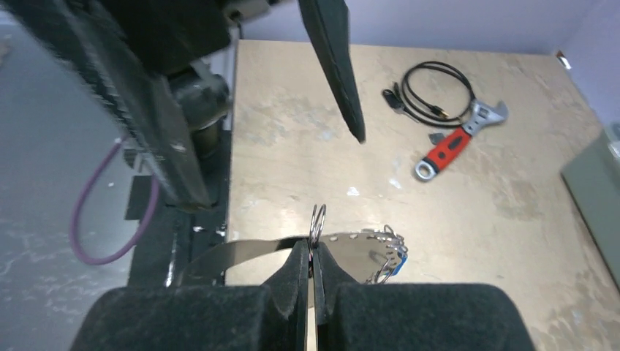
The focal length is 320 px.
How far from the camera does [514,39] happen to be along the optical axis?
2.303 feet

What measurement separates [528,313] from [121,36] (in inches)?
20.41

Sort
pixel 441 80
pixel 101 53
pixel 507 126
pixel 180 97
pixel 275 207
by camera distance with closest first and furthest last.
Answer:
pixel 101 53, pixel 180 97, pixel 275 207, pixel 507 126, pixel 441 80

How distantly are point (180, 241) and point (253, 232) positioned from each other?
92 mm

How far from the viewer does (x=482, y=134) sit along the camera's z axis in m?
0.566

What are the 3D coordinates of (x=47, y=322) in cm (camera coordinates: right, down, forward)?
(-29.2, 15.5, 34.1)

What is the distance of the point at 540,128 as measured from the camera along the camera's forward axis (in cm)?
59.2

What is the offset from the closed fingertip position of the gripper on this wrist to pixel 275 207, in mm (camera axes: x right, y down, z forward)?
(-55, 13, 299)

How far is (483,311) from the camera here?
1.28 inches

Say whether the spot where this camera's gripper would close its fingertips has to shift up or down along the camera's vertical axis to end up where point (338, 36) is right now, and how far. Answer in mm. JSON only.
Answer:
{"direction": "up", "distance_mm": 76}

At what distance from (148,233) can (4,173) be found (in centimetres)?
21.4

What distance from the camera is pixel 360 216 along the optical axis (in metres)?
0.457

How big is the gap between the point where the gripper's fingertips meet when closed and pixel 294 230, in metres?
0.291

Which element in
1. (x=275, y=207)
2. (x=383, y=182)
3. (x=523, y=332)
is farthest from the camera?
(x=383, y=182)

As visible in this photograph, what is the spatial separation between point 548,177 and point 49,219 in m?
0.748

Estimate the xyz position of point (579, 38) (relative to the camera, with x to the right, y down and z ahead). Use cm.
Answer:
(58.3, -31.2, 69.4)

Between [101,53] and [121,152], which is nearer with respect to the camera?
[101,53]

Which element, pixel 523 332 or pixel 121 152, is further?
pixel 121 152

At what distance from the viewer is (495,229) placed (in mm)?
472

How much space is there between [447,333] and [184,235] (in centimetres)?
42.2

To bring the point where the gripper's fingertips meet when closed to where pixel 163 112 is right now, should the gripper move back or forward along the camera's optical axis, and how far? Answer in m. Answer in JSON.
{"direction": "back", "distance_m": 0.026}

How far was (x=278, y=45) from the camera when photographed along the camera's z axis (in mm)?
616

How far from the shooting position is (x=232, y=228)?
42.5cm

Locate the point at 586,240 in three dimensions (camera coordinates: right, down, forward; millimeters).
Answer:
(417, 93, 483)

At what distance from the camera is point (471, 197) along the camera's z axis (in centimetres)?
49.6

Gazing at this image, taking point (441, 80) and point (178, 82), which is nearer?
point (178, 82)

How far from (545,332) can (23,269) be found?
644 mm
